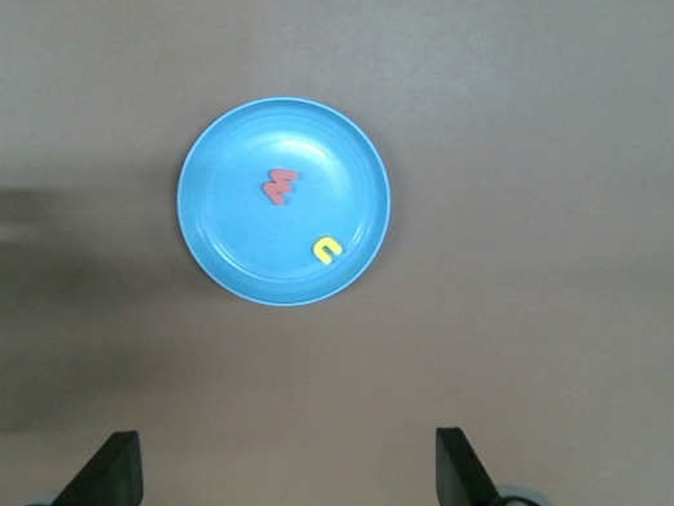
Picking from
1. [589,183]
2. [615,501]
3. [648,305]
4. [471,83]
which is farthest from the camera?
[615,501]

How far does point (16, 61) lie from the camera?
43.6cm

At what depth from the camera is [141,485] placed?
0.486ft

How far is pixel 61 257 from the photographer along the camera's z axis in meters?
0.486

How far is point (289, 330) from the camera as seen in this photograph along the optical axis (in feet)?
1.734

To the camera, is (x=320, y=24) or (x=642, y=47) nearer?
(x=320, y=24)

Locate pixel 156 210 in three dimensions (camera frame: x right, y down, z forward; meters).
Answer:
(-0.176, -0.041, 0.482)

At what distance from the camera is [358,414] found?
22.22 inches

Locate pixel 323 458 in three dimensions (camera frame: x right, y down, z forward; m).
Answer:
(-0.016, 0.237, 0.577)

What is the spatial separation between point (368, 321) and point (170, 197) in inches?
9.35

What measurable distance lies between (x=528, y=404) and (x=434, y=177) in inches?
11.40

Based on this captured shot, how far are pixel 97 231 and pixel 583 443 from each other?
596 mm

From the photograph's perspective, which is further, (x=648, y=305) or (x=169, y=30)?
(x=648, y=305)

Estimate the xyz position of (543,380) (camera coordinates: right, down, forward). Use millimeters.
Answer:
(234, 145, 573)

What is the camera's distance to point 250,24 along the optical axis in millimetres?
445

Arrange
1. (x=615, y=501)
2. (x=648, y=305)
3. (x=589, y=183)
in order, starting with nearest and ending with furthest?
(x=589, y=183) → (x=648, y=305) → (x=615, y=501)

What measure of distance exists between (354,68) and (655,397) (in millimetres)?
509

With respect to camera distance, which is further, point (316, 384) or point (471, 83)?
point (316, 384)

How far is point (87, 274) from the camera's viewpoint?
49.3cm

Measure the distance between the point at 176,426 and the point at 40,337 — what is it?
0.561 feet

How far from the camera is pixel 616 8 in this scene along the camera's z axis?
47.0 cm

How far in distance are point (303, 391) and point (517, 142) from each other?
1.120ft

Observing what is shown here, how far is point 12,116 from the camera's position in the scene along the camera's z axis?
44.7 cm
